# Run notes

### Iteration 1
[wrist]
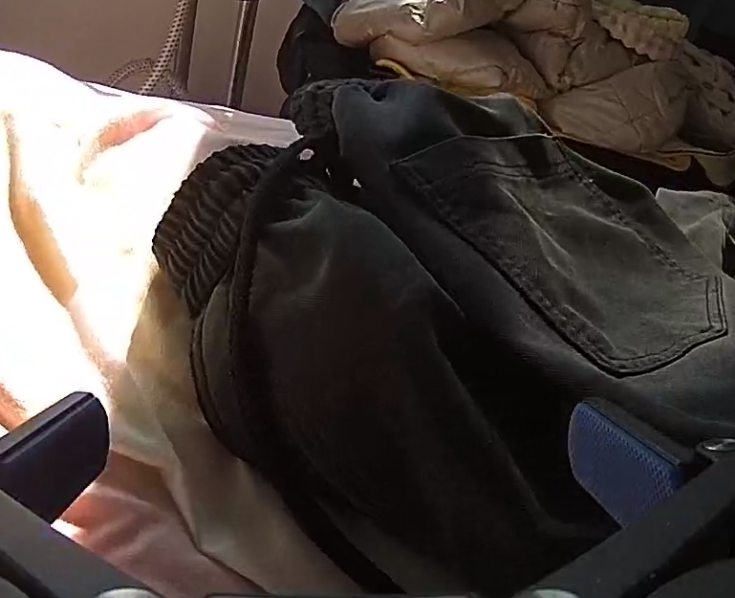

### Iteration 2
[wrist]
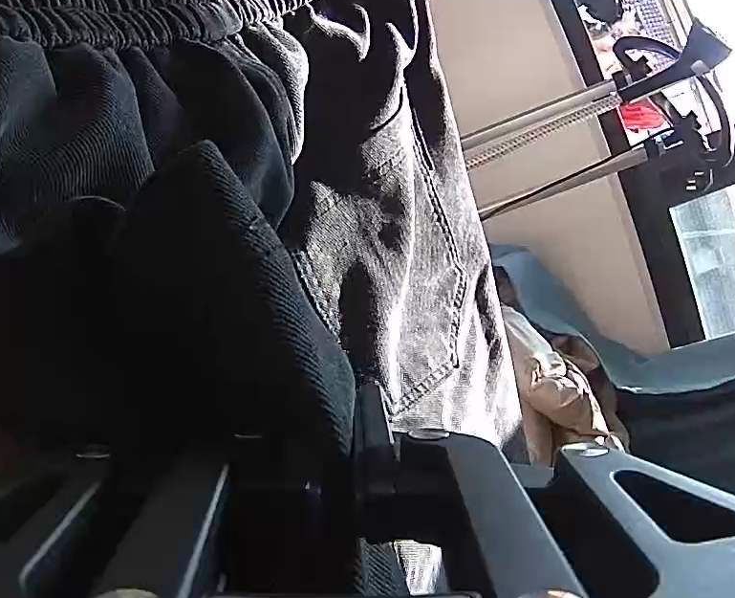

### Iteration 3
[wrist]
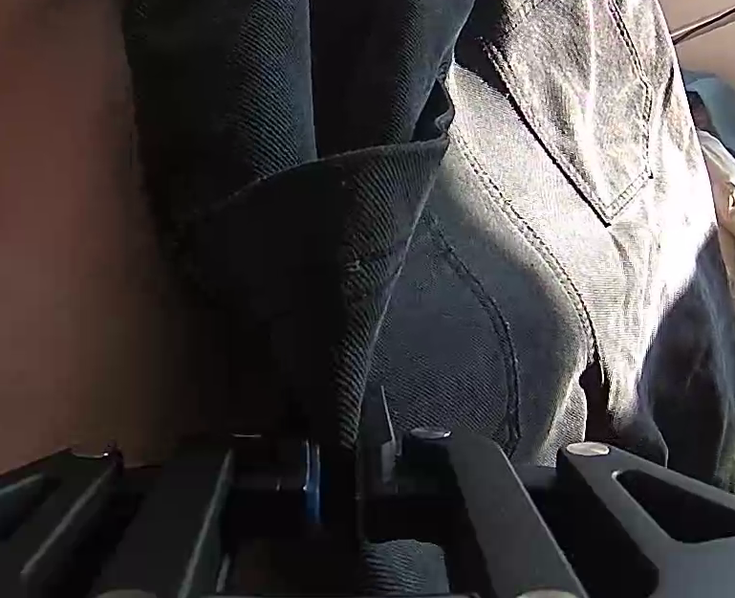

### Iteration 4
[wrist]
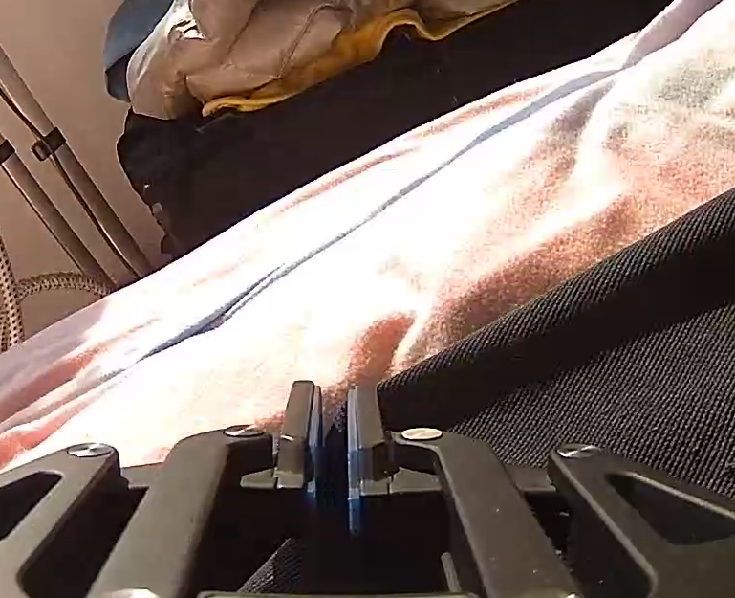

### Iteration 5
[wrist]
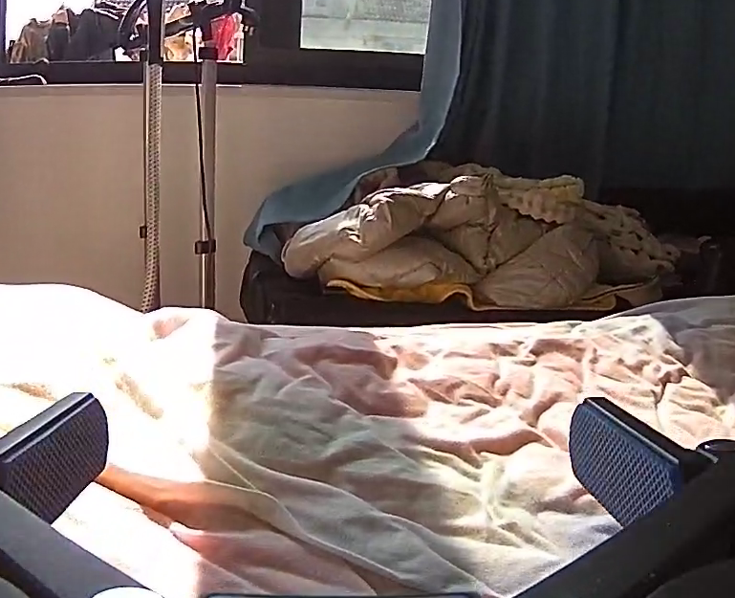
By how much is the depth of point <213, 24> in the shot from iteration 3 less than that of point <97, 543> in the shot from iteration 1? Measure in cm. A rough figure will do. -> 9cm
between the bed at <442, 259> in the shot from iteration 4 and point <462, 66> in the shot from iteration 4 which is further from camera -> Point <462, 66> in the shot from iteration 4
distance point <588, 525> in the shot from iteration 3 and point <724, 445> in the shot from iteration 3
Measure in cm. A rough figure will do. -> 50cm
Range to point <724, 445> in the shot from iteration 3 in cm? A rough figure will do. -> 51cm
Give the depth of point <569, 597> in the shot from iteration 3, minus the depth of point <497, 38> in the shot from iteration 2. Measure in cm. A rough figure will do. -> -154cm
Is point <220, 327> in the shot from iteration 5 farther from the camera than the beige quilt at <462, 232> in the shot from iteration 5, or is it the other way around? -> The beige quilt at <462, 232> in the shot from iteration 5
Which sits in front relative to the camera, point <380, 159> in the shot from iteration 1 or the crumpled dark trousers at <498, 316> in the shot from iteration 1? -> The crumpled dark trousers at <498, 316> in the shot from iteration 1
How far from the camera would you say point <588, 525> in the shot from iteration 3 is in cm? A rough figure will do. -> 8cm
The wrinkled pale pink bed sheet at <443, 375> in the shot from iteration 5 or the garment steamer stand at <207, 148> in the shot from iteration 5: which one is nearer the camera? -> The wrinkled pale pink bed sheet
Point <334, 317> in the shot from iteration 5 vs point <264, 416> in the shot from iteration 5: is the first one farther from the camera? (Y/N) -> Y
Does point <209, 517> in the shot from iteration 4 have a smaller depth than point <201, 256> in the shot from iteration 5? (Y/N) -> Y
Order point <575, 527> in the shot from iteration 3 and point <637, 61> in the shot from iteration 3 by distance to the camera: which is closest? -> Point <575, 527> in the shot from iteration 3
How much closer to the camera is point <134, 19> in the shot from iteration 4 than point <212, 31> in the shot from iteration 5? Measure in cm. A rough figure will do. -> 36cm
